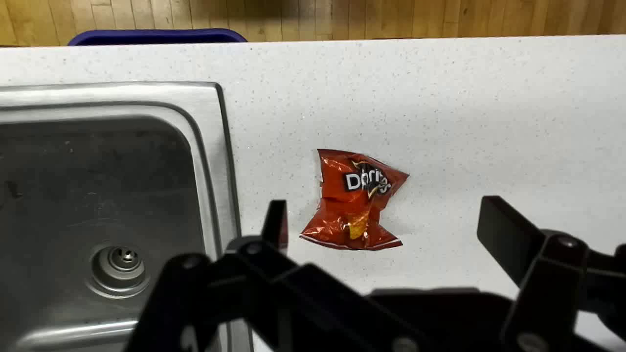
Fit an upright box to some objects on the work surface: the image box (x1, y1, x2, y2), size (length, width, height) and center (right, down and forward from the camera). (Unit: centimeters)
- red Doritos chip bag: [301, 149, 409, 250]; [12.2, 10.5, 8.0]; [5.6, 2.9, 45.3] cm

